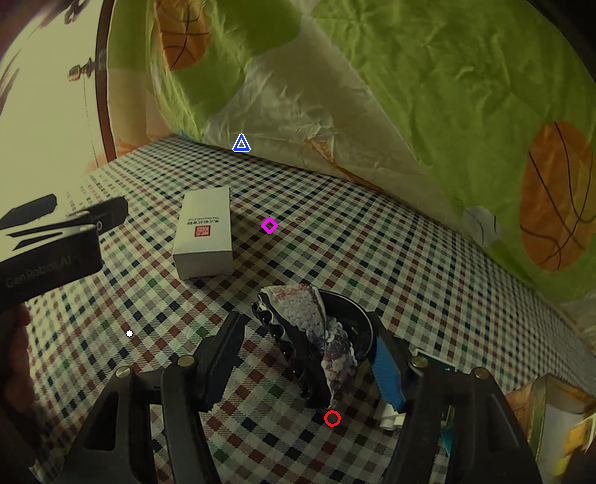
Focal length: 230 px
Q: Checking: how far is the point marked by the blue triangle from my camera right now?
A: 26cm
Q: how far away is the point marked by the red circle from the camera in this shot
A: 10cm
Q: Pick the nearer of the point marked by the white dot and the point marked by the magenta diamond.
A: The point marked by the white dot
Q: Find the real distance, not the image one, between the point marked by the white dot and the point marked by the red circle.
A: 13cm
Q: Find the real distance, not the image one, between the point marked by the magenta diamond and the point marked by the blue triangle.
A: 14cm
